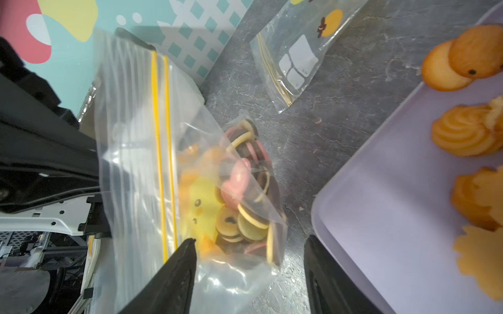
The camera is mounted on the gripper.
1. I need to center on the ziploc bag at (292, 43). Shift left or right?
right
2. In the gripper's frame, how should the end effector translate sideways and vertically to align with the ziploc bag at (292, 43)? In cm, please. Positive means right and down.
+6.7, -10.7
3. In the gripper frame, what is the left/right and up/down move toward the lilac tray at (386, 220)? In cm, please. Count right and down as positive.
+13.2, +4.2
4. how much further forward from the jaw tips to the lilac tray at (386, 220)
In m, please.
0.061
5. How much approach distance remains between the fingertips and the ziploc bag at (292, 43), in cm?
25.1
